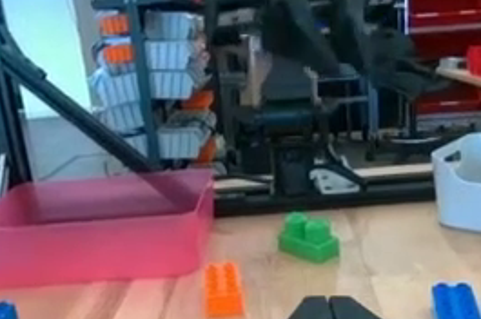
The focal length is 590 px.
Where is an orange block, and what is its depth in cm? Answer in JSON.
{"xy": [224, 281], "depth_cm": 52.4}
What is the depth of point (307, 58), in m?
0.481
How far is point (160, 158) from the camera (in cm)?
283.1
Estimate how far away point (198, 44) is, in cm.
284.1
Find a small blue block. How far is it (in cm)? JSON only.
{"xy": [454, 298], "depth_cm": 45.7}
